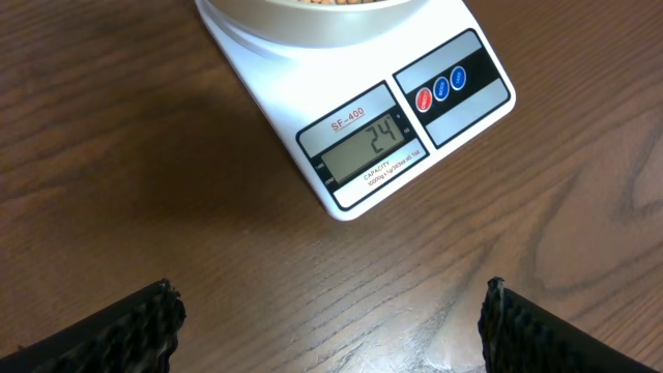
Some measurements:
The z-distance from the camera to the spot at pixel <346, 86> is 20.4 centimetres.
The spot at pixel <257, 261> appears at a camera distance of 20.6 centimetres.
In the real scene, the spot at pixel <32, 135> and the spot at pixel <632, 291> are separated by 40.5 centimetres, point to point.
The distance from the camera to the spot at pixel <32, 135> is 20.0 centimetres.
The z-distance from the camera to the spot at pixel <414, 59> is 21.3 centimetres.
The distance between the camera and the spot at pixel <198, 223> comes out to 20.5 centimetres.
